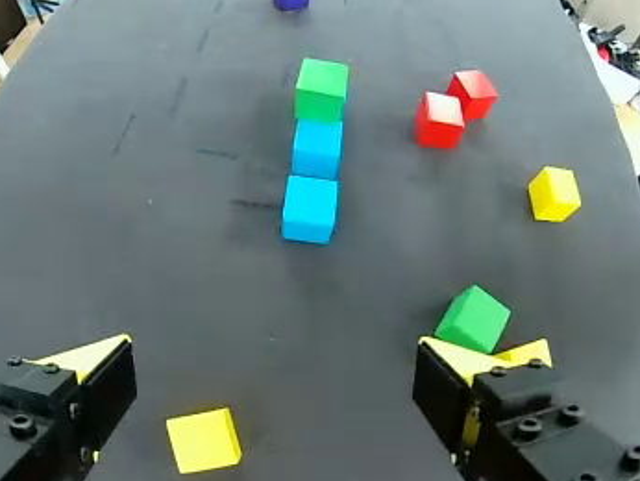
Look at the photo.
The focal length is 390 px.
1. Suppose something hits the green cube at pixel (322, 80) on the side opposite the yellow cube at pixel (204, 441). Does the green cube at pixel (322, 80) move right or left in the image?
Left.
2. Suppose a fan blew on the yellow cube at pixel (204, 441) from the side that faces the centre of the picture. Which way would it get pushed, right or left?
Left.
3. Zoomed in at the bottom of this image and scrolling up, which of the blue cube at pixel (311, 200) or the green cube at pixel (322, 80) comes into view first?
The blue cube.
